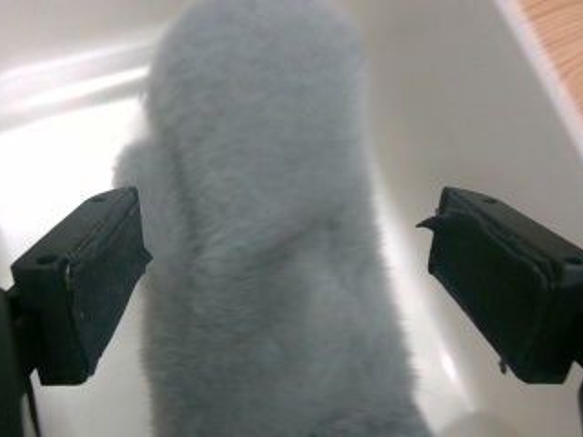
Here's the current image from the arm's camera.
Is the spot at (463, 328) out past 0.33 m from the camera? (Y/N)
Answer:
N
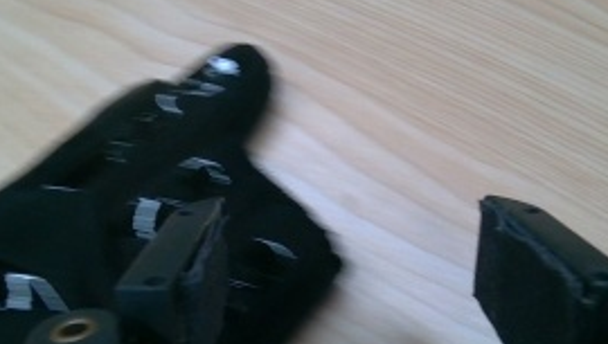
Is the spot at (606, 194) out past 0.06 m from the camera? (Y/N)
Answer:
Y
